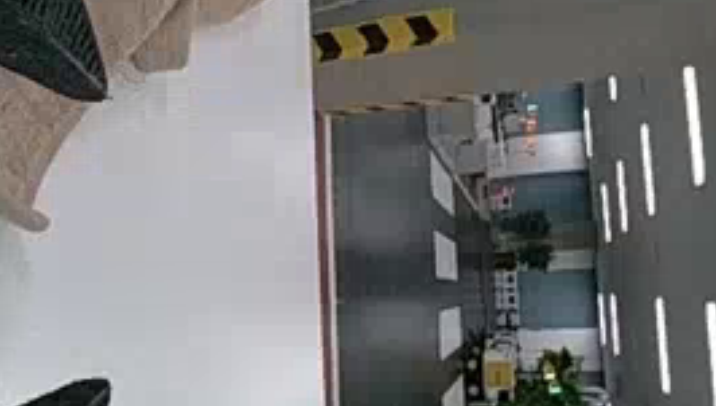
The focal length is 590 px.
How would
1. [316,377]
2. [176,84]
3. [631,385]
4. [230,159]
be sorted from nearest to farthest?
[176,84]
[230,159]
[316,377]
[631,385]

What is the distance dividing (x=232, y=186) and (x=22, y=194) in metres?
0.204

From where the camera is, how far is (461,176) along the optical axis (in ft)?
29.759

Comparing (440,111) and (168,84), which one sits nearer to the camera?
(168,84)

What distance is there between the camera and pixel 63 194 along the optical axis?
0.278 metres

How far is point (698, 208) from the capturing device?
6.218 meters

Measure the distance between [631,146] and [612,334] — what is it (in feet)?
10.047

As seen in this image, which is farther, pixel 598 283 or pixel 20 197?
pixel 598 283

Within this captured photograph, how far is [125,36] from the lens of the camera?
28.3 cm

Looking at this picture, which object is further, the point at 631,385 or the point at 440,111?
the point at 631,385

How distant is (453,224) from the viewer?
8.367m

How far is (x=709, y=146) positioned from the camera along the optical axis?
5.793 meters

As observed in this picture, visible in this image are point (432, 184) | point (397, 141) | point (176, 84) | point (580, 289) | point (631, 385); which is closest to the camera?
point (176, 84)

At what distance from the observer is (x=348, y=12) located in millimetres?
2345

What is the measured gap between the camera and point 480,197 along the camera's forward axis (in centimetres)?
1058.3

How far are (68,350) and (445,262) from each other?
24.142 ft

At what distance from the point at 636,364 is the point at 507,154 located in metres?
4.035

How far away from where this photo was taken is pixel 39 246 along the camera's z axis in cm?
26.0

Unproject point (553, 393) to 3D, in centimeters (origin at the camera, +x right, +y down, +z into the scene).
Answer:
(293.8, 289.3, 875.6)

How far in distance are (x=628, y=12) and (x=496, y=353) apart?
729.3cm

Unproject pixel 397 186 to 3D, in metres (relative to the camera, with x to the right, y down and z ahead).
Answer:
(0.324, -0.130, 4.988)

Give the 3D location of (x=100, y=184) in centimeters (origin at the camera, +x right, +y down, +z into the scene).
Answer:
(-13.7, -1.0, 30.6)

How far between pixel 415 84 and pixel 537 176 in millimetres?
8131
